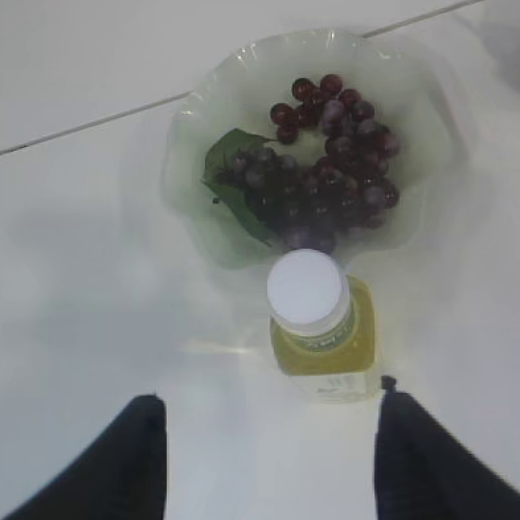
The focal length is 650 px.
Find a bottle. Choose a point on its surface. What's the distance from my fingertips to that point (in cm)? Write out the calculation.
Where the fingertips would meet: pixel (270, 442), depth ≈ 12.0 cm
Bottle: pixel (323, 310), depth ≈ 30.6 cm
Forward = object depth − fingertip depth = 30.6 − 12.0 = 18.6 cm
Right of the fingertips ≈ 2.9 cm
Down from the fingertips ≈ -1.3 cm
Straight-line distance = √(forward² + right² + down²) = √(18.6² + 2.9² + (-1.3)²) = 18.9 cm
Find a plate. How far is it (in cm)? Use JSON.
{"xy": [234, 98], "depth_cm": 55.6}
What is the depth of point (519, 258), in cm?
49.8
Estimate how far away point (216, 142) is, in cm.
51.6
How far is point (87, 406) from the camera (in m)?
0.533
